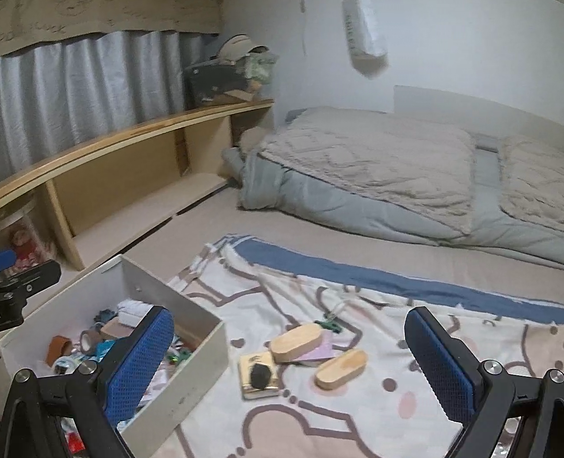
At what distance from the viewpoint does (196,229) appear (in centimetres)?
78.0

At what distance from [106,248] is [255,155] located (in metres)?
0.534

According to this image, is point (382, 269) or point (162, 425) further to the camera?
point (382, 269)

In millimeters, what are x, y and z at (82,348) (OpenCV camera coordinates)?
(-332, 197, 332)

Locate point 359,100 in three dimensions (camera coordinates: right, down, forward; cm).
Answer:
(32.0, -54.0, 102.8)

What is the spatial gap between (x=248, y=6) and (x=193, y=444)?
155.0cm

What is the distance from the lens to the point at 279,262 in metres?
0.615

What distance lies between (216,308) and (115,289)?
0.687ft

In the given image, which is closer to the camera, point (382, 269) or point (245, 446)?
point (245, 446)

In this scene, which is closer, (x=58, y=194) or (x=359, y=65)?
(x=58, y=194)

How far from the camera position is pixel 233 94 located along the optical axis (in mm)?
1036

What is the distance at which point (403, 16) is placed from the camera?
0.757 m

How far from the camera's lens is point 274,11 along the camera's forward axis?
3.173 ft

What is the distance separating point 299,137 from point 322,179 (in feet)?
0.549

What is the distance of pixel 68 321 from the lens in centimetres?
35.9

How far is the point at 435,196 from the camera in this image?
0.681m

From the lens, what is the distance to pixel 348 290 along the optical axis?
0.510 metres

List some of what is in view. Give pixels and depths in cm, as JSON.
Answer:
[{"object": "patterned blanket", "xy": [377, 434], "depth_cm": 27.7}, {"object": "white box", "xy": [182, 386], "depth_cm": 28.9}]
